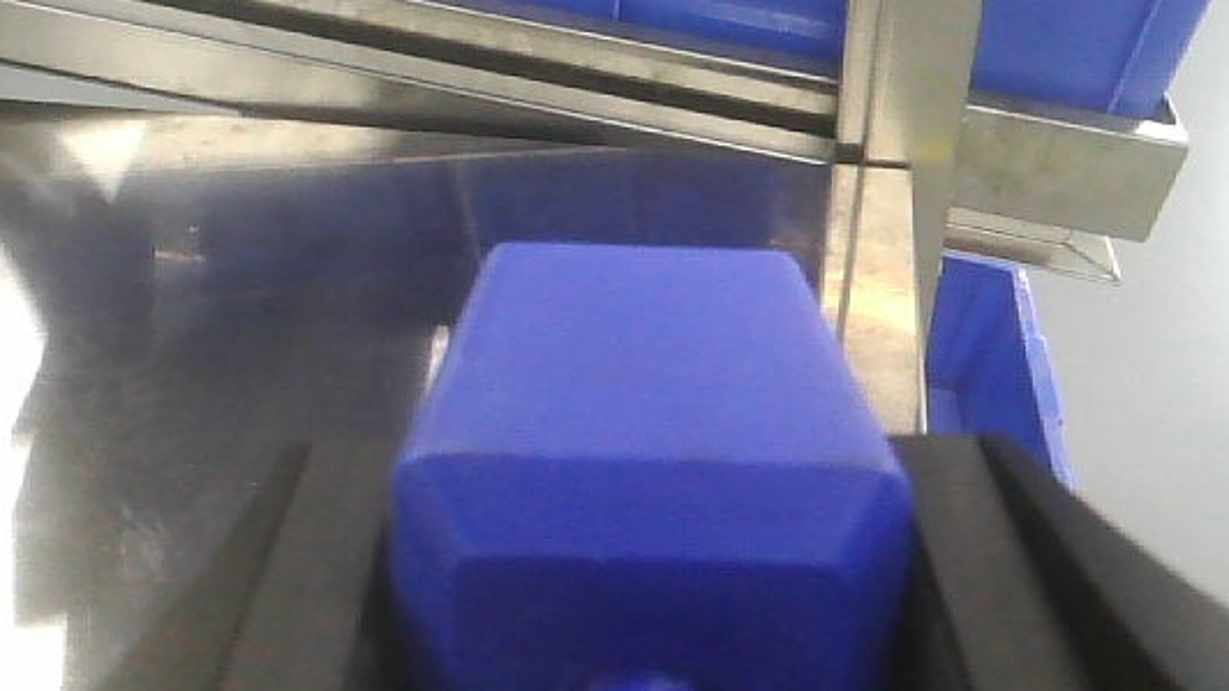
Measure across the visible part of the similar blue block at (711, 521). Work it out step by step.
Physical size: about 3.9 cm
Opposite edges: (396, 521), (909, 521)
Apparent size = 909 - 396 = 513 px
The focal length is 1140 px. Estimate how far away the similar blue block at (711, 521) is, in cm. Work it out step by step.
Depth = focal length * physical size / apparent size = 1140 * 3.9 / 513 = 8.7 cm
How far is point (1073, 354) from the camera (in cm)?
150.9
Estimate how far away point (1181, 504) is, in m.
1.346
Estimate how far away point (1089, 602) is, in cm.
8.2
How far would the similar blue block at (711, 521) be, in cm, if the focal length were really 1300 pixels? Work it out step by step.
Depth = focal length * physical size / apparent size = 1300 * 3.9 / 513 = 9.9 cm
